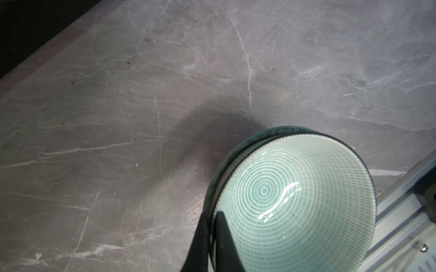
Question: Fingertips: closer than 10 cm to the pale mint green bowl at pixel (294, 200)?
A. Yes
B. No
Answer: A

